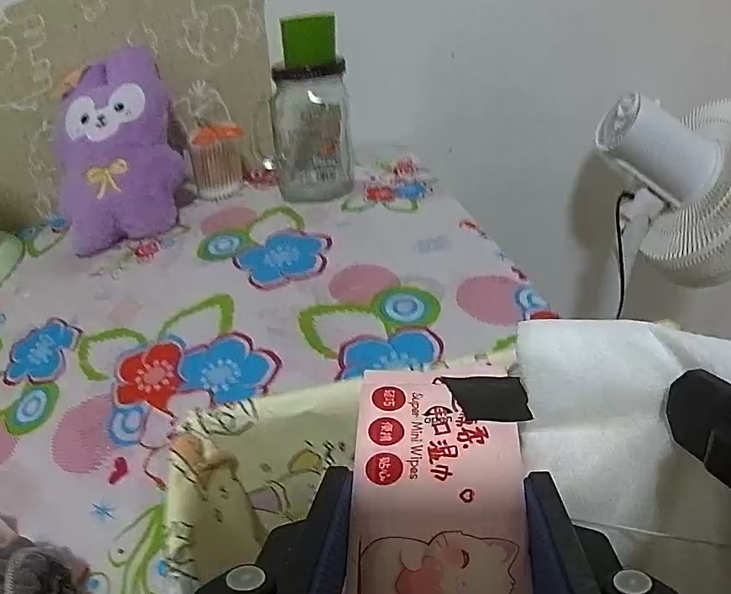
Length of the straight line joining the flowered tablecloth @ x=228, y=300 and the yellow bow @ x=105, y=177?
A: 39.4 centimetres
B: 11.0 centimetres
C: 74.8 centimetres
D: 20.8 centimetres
D: 20.8 centimetres
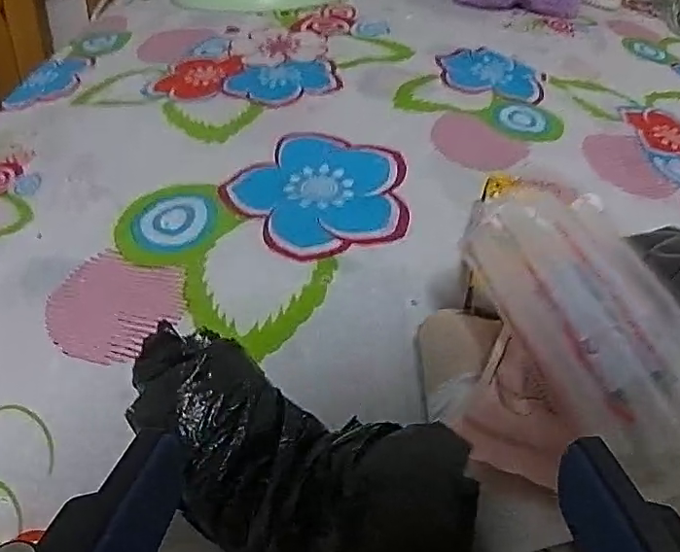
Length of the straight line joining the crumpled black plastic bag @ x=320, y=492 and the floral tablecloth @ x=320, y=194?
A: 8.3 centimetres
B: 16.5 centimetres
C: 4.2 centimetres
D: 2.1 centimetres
B: 16.5 centimetres
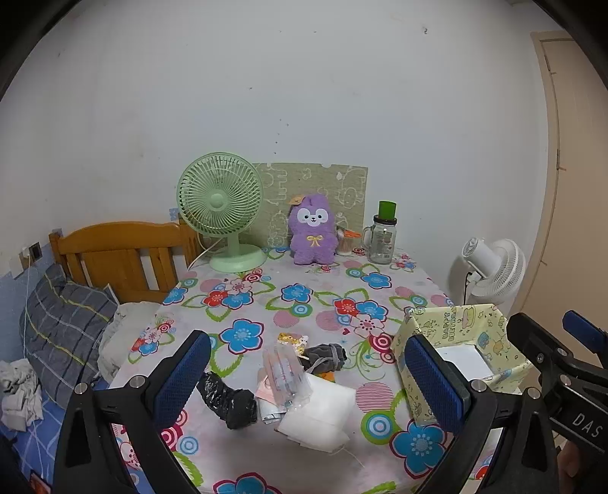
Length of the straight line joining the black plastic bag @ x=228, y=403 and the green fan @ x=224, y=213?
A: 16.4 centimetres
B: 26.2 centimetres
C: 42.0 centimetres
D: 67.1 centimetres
C: 42.0 centimetres
